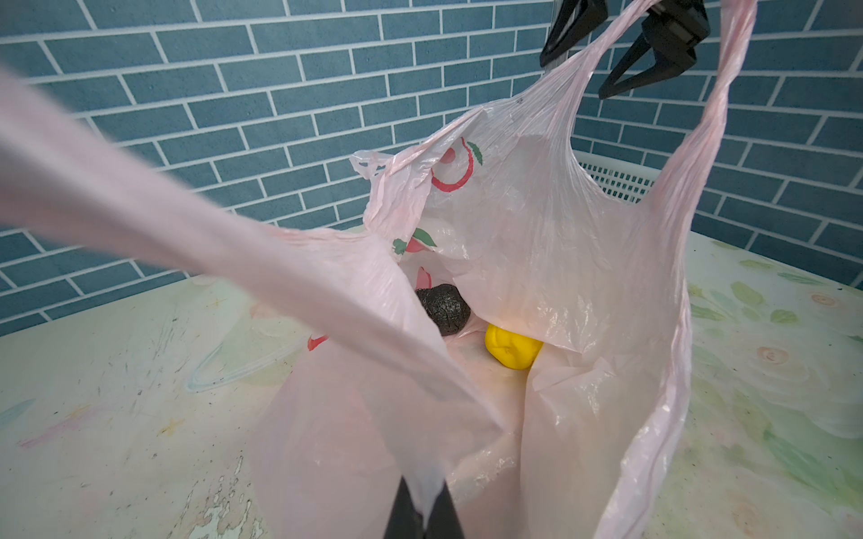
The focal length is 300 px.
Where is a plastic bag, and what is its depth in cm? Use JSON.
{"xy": [562, 262], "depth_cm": 26.2}
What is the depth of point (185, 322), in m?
0.472
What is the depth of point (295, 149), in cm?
58.5
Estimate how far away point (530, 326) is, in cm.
29.1
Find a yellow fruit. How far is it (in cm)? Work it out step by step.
Position in the image: (513, 349)
Edge pixels: (485, 341), (536, 358)
Size in the image = sqrt((536 - 485)**2 + (358 - 341)**2) = 54 px
Physical size ~ 5.5 cm
Distance from the camera = focal length * physical size / size in the image = 300 * 5.5 / 54 = 30.6 cm
